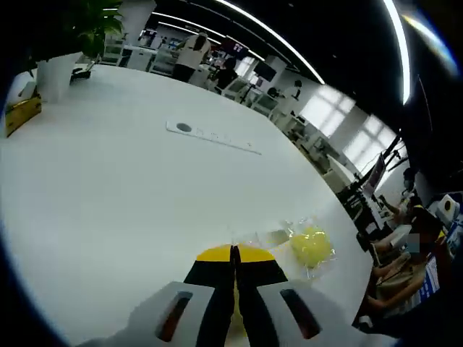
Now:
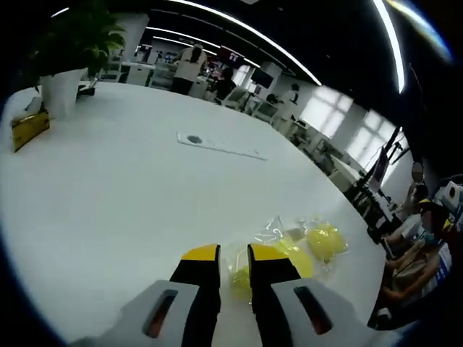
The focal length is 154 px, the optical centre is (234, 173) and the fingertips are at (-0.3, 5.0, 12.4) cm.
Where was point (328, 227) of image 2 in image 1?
[315, 232]
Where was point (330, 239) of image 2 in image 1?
[316, 245]
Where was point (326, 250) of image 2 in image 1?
[311, 256]
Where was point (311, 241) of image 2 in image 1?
[296, 246]
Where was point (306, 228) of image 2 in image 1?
[292, 230]
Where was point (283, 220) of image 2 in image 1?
[268, 221]
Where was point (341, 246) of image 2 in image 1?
[327, 253]
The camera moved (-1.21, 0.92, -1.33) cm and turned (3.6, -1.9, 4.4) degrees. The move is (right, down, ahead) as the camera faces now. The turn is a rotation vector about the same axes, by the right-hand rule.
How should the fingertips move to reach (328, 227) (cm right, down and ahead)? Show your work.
Same point in image 1: (315, 232)
Lens distortion: too large to triangulate
Estimated depth ~ 25.4 cm
Right of the camera ~ 18.9 cm
Down from the camera ~ 10.8 cm
From the fingertips = (right, down, depth) - fingertips = (18.9, 10.8, 25.4) - (-0.3, 5.0, 12.4) = (19.2, 5.8, 13.0) cm
Between the fingers? no
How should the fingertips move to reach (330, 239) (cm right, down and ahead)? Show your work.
Same point in image 1: (316, 245)
Lens distortion: too large to triangulate
Estimated depth ~ 22.6 cm
Right of the camera ~ 17.9 cm
Down from the camera ~ 12.3 cm
From the fingertips = (right, down, depth) - fingertips = (17.9, 12.3, 22.6) - (-0.3, 5.0, 12.4) = (18.2, 7.3, 10.2) cm
Between the fingers? no
